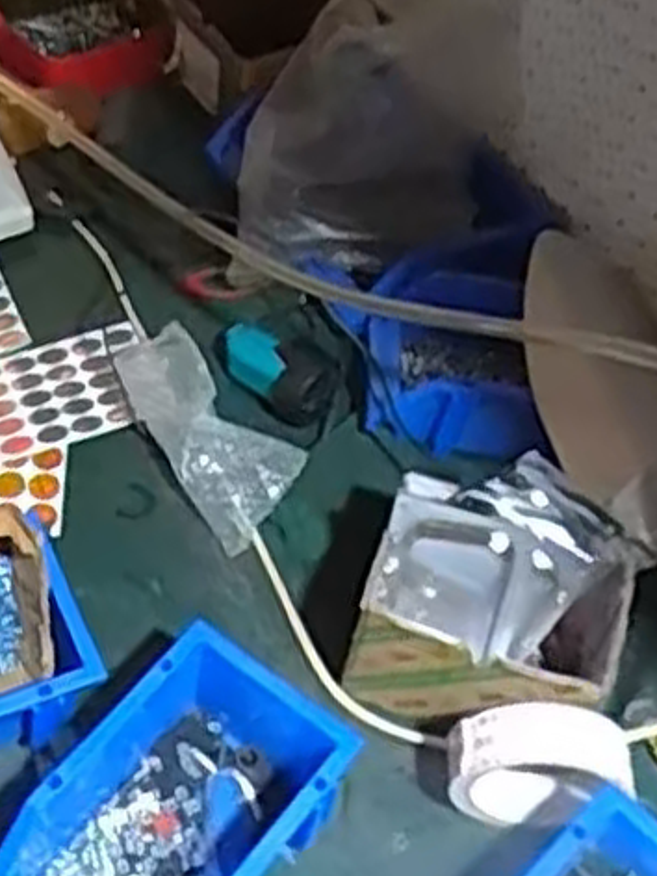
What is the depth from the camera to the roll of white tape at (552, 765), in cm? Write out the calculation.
Edges: (447, 772), (632, 756)
Real size across the line of sight ≈ 10.1 cm
Apparent size = √((632 - 447)² + (772 - 756)²) = 186 px
Focal length ≈ 1260 px
Distance = focal length × real size / apparent size = 1260 × 10.1 / 186 = 68.4 cm
